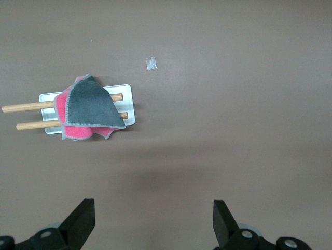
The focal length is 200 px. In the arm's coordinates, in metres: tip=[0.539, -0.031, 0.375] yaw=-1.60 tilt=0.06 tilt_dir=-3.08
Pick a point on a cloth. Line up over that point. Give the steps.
Cloth: at (90, 105)
Going straight down, the gripper lands at: (163, 129)
Gap right in the image ≈ -0.136 m
Gap up in the image ≈ 0.073 m
Image right, in the arm's axes = (cos(yaw), sin(yaw)) = (cos(-1.60), sin(-1.60)) = (-0.029, -1.000)
Image up, in the arm's axes = (-sin(yaw), cos(yaw)) = (1.000, -0.029)
Move = gap right · image right + gap up · image up = -0.136 · (-0.029, -1.000) + 0.073 · (1.000, -0.029) = (0.077, 0.134) m
New position = tip + move = (0.539, -0.031) + (0.077, 0.134) = (0.616, 0.103) m
Length of the move = √(0.077² + 0.134²) = 0.155 m
Lined up already (within 0.02 m)? 0.155 ≥ 0.02, so no
